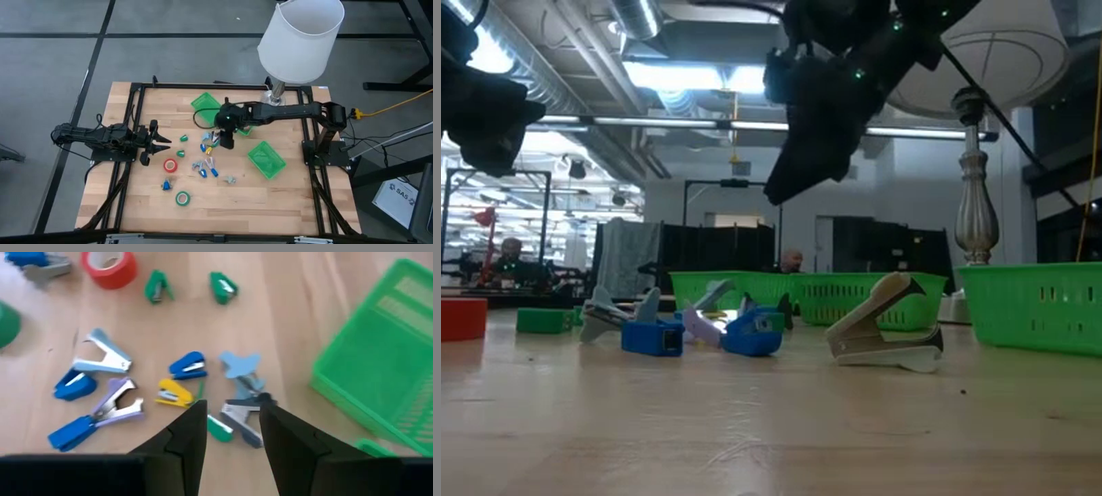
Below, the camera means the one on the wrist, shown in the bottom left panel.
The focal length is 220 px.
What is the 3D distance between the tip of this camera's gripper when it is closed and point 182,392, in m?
0.121

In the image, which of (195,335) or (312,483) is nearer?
(312,483)

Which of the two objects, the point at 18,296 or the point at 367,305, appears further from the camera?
the point at 18,296

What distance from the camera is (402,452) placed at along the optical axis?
0.695 ft

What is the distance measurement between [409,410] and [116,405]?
11.95 inches

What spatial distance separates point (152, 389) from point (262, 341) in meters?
0.134

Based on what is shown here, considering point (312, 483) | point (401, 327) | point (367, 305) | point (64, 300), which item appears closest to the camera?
point (312, 483)

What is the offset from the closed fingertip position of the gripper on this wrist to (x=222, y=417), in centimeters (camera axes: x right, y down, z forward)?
(-0.3, 2.5, 11.2)

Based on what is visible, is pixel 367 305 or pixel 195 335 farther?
pixel 195 335

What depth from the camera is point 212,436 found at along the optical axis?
8.82 inches

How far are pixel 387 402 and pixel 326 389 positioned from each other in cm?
7.5

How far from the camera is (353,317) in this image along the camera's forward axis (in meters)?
0.194

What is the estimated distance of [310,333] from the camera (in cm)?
25.1

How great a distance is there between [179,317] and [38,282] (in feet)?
0.660

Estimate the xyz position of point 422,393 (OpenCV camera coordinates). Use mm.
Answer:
(214, 20, 225)

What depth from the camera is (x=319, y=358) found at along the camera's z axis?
0.603ft

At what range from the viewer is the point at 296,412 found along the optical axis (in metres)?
0.227

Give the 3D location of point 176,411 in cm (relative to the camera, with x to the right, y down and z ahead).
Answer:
(-4.2, 4.0, 23.3)

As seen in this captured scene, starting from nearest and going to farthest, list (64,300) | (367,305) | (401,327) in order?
(367,305) < (401,327) < (64,300)

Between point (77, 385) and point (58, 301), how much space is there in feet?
0.422

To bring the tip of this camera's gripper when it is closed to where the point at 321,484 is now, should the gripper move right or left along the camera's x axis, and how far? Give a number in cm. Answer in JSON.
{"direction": "right", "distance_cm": 1.7}

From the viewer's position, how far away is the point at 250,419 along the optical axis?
8.86 inches

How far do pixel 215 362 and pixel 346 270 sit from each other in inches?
8.02

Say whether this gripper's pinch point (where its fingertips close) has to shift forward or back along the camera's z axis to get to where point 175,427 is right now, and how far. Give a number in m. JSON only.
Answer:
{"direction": "back", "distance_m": 0.034}

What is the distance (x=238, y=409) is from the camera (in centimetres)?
21.7

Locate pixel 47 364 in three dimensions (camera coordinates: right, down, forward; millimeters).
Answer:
(-197, -11, 255)

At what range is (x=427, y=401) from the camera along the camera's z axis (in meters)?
0.216
